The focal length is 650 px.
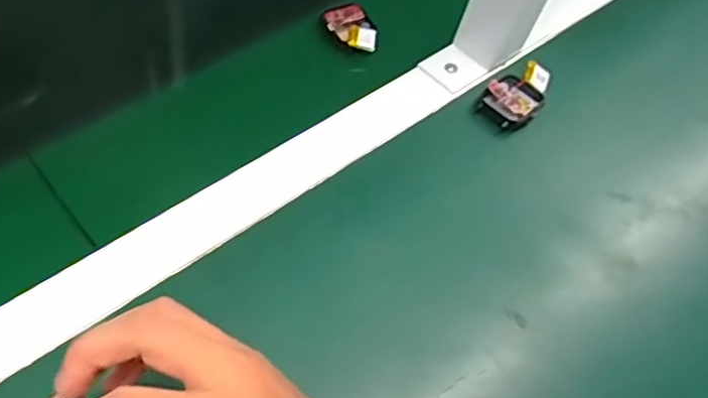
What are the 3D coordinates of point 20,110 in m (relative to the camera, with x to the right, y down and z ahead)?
(-0.510, -0.136, 0.926)

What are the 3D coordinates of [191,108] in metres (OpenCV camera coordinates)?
(-0.202, -0.112, 0.782)

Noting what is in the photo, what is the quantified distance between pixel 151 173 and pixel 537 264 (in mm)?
521

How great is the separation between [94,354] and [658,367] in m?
0.321

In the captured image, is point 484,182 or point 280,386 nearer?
point 280,386

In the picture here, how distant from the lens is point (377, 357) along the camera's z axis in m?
0.384

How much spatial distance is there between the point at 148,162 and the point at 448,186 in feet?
1.516

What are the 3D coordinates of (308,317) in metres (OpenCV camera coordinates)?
(-0.029, 0.071, 0.390)

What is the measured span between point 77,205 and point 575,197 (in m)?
0.585

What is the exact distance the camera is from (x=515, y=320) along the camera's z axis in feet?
1.353

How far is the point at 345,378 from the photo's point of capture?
0.376 meters

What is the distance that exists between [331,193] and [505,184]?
124mm

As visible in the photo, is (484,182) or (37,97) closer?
(484,182)

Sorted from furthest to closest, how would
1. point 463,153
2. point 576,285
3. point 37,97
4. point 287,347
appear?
point 37,97, point 463,153, point 576,285, point 287,347

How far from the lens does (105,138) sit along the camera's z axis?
2.584 ft

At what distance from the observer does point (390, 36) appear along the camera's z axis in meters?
0.657

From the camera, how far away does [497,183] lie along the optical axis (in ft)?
1.577

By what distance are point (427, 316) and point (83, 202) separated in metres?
0.548

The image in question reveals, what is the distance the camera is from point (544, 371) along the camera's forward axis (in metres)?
0.399

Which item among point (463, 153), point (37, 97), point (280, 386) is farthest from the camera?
point (37, 97)

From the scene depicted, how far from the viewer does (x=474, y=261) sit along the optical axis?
435 millimetres

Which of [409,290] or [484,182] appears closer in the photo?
[409,290]

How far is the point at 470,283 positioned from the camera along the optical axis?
422 millimetres
